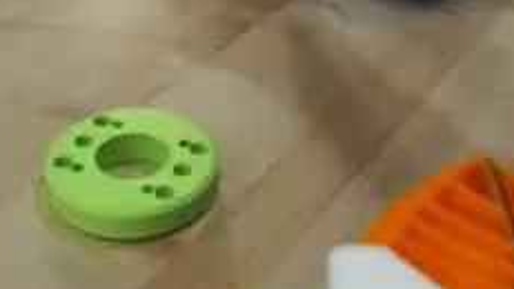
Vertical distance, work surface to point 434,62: 0.0 cm
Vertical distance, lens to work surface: 28.5 cm
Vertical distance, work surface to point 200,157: 2.1 cm
